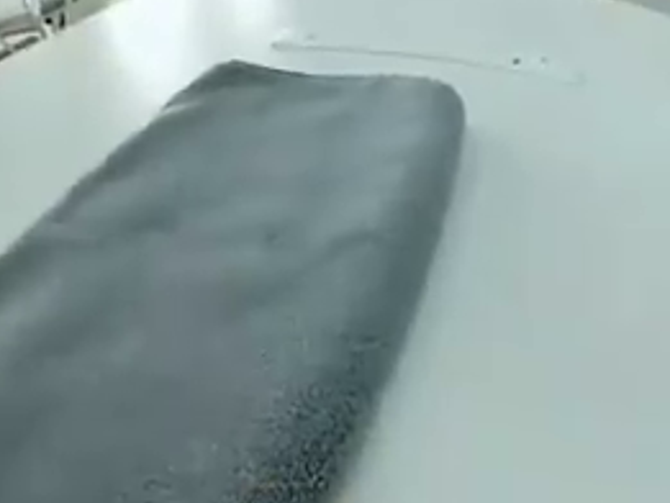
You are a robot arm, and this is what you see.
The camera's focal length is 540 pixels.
deeper object, the point at (329, 204) vs the point at (337, 52): The point at (337, 52).
the point at (173, 409) z-depth: 16 centimetres.
camera depth of the point at (504, 391): 18 centimetres.
the point at (57, 16) distance from lens: 336 centimetres.
the point at (401, 458) camera distance: 16 centimetres.
the point at (337, 52) to the point at (173, 409) straight line: 41 centimetres.
